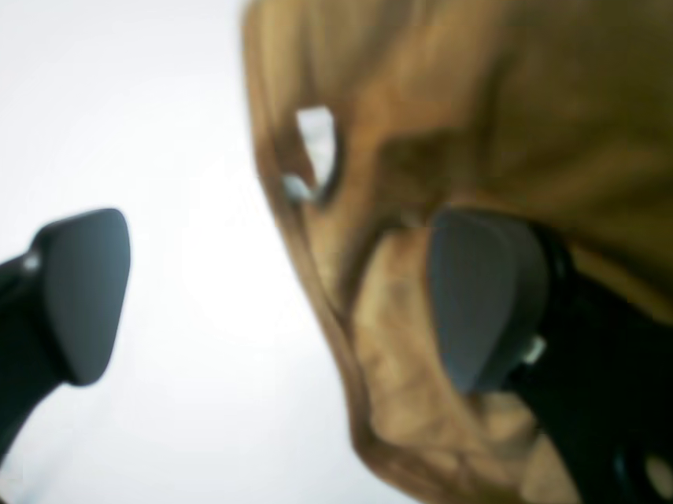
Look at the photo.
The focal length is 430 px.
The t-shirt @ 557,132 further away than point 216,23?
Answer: no
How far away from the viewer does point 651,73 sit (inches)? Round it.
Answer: about 5 inches
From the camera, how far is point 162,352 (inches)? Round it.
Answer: about 10 inches
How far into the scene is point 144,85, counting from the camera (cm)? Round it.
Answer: about 19 centimetres
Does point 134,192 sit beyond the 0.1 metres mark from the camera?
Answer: yes
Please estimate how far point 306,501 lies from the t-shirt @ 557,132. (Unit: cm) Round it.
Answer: about 22 centimetres
